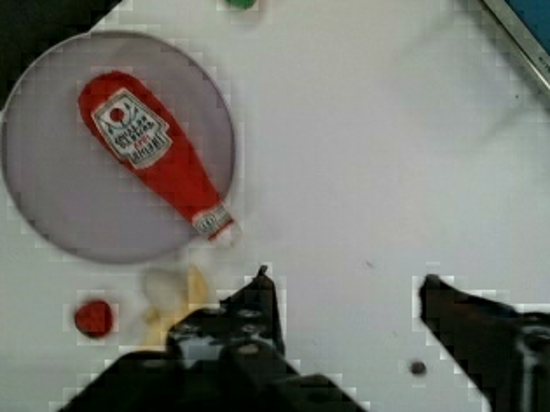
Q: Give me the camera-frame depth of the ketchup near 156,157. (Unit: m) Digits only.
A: 0.525
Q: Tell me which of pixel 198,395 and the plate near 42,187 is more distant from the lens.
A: plate near 42,187
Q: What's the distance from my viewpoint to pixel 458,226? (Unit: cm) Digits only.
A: 60.0
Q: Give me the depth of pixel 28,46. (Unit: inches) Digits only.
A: 49.5
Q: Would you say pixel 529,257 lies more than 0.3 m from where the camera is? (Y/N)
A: Y
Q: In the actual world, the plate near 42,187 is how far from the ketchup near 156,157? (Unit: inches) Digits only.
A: 5.2
